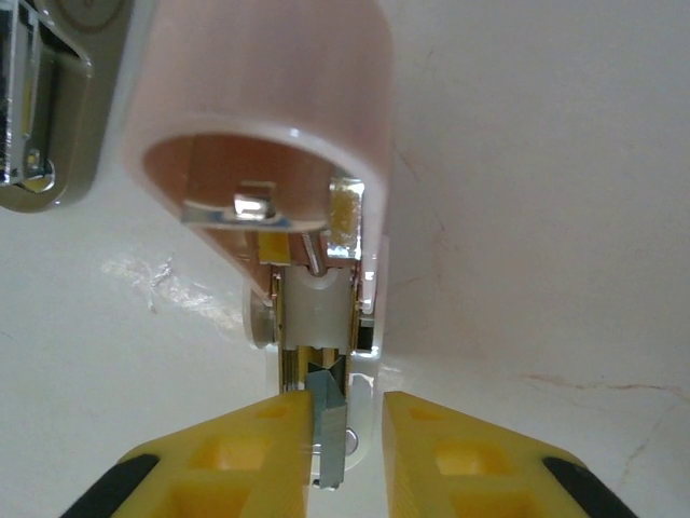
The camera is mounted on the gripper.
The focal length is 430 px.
- In this picture, how far from the camera is the pink stapler @ column 260, row 97?
- Around 4.7 cm.
- The spot at column 470, row 203 closer than 4.1 cm to the lens? Return a boolean.
- false
- Depth reading at the spot at column 539, row 405?
- Around 10.9 cm.
